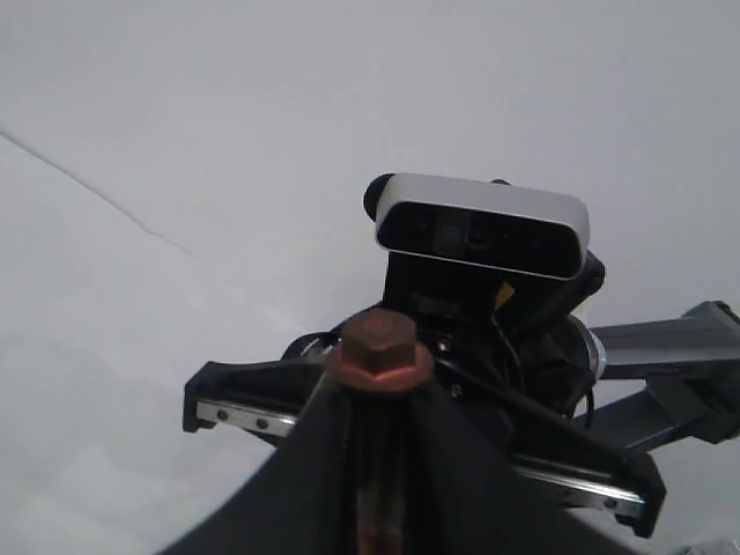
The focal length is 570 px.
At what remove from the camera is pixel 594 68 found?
1.875 ft

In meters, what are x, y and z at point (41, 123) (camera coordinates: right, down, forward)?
(-0.381, -0.150, 0.667)

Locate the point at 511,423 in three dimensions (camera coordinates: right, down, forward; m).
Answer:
(0.050, 0.061, 0.204)

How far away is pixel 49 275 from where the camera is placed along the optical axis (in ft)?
1.880

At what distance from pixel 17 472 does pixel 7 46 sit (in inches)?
18.37

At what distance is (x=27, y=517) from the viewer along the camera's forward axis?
391mm

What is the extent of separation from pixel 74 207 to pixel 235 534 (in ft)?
2.321

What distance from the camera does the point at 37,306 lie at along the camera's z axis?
0.535 meters

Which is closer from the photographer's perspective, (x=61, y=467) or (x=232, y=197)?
(x=61, y=467)

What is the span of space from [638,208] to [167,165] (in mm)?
542

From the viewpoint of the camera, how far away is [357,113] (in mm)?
627

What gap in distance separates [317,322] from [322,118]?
0.261 m

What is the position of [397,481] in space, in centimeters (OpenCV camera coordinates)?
(0.5, 4.2, 10.4)

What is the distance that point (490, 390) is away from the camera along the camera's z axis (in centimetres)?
20.5

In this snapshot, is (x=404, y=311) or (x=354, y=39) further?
(x=354, y=39)

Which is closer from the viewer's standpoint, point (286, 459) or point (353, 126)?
point (286, 459)

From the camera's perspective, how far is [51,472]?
1.396 feet

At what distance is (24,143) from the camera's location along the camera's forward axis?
0.678 meters

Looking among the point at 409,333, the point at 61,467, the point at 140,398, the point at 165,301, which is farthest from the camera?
the point at 165,301

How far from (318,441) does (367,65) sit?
56.4 cm

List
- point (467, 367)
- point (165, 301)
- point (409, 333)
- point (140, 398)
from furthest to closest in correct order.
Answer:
1. point (165, 301)
2. point (140, 398)
3. point (467, 367)
4. point (409, 333)

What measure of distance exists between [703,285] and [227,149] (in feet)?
1.900

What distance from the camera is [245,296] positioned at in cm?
73.8
